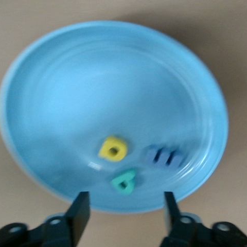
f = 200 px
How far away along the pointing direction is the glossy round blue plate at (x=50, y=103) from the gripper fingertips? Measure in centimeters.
Approx. 2.4 cm
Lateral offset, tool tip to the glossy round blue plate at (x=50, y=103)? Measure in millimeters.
Left: 70 mm
